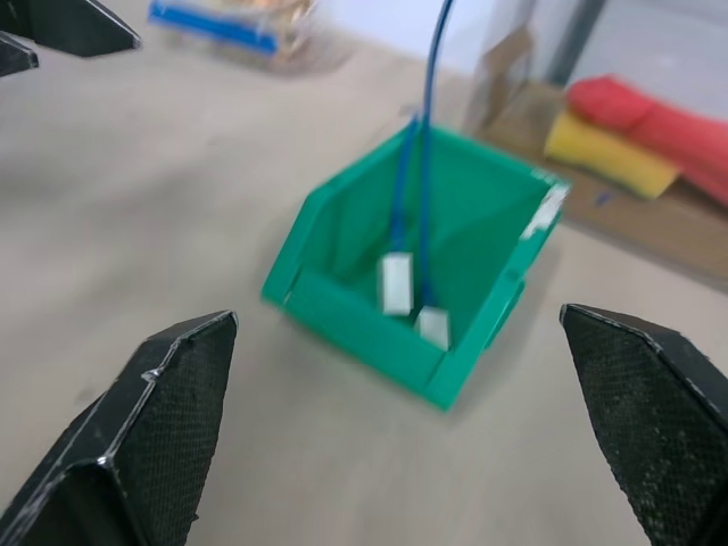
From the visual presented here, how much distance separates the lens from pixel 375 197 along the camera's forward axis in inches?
11.10

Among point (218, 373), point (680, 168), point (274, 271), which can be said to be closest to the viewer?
point (218, 373)

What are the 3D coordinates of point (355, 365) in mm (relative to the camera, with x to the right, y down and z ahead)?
(-2, 53, 258)

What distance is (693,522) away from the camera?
6.1 cm

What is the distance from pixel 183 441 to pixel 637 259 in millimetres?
414

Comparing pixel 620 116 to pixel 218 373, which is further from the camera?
pixel 620 116

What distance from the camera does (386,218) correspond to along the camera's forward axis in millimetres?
307

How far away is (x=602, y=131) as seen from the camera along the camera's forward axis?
1.182 ft

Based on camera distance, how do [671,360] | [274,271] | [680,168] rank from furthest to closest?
1. [680,168]
2. [274,271]
3. [671,360]

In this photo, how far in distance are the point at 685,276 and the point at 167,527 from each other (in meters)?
0.437

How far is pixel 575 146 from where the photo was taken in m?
0.368

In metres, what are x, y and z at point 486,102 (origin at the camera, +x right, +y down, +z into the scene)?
(0.112, -0.151, 0.394)

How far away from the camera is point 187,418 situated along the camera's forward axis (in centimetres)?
7.3

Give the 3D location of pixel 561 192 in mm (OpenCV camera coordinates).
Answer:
(128, -51, 282)

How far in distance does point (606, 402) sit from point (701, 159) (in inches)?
13.56

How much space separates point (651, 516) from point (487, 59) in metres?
0.385

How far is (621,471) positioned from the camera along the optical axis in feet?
0.254

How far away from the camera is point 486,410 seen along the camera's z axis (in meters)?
0.241

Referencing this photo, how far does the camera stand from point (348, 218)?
26.5cm

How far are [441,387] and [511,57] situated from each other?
1.080 ft

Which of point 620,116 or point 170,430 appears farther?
point 620,116

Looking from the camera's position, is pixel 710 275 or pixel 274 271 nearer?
pixel 274 271

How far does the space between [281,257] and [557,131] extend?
0.895 feet
